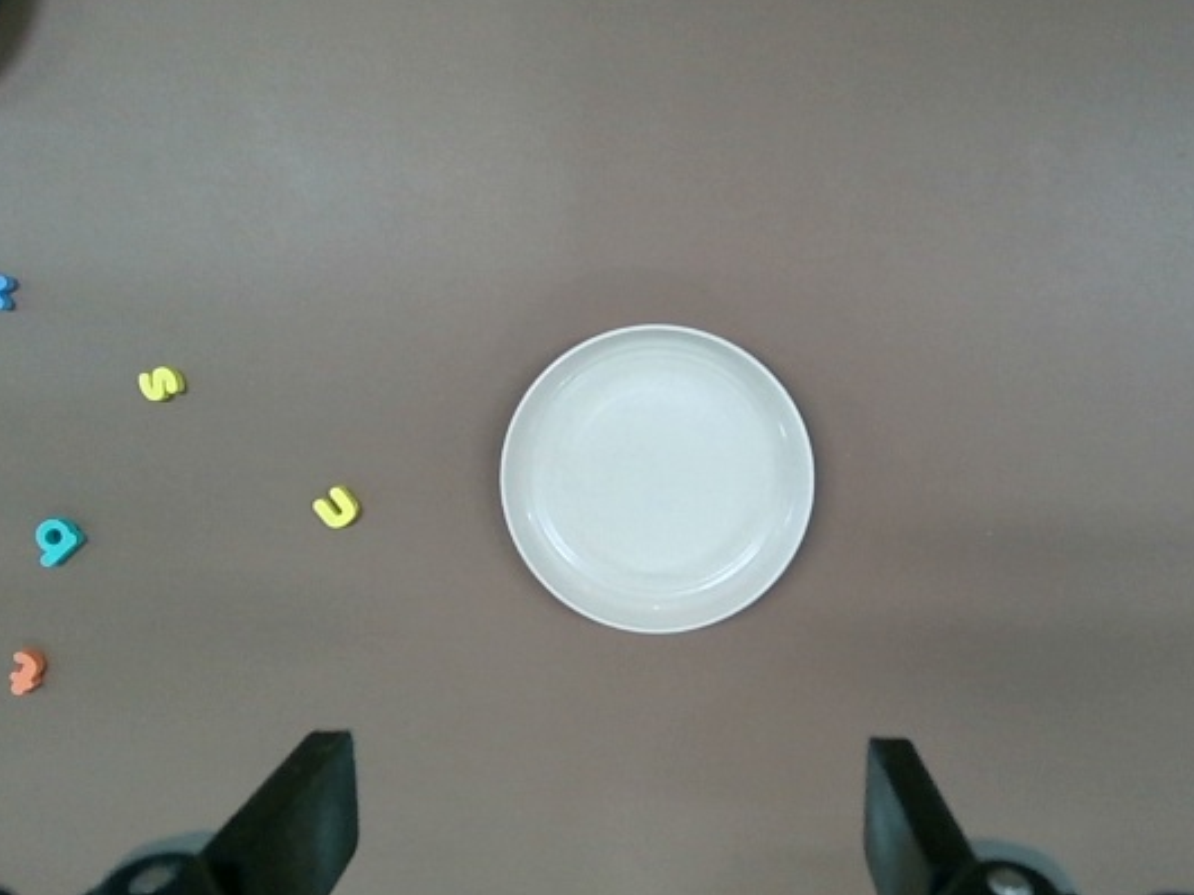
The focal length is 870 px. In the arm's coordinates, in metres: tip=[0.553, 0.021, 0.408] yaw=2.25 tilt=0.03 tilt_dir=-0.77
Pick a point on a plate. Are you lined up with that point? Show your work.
Plate: at (657, 464)
Going straight down, the gripper lands at: (671, 456)
Gap right in the image: about -0.009 m
Gap up in the image: about -0.005 m
Image right, in the arm's axes = (cos(yaw), sin(yaw)) = (cos(2.25), sin(2.25)) = (-0.628, 0.778)
Image up, in the arm's axes = (-sin(yaw), cos(yaw)) = (-0.778, -0.628)
Move = gap right * image right + gap up * image up = -0.009 * (-0.628, 0.778) + (-0.005) * (-0.778, -0.628) = (0.010, -0.004) m
Goal = tip + move = (0.553, 0.021) + (0.010, -0.004) = (0.563, 0.017) m
Length of the move = sqrt(0.010^2 + (-0.004)^2) = 0.011 m
Lined up (within 0.02 m)? 0.011 < 0.02, so yes
